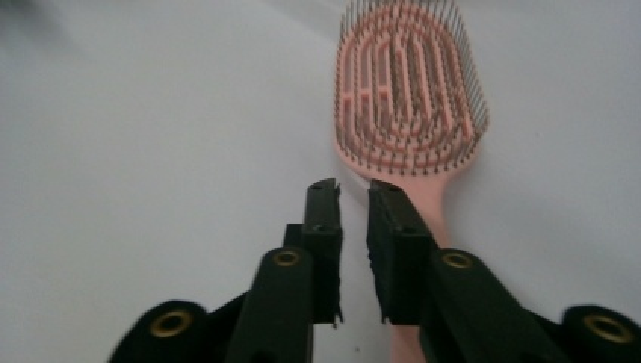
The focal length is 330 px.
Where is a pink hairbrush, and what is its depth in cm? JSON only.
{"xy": [410, 109], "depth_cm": 16.3}
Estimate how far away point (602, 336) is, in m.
0.052
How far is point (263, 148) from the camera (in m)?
0.177
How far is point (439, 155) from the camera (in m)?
0.144
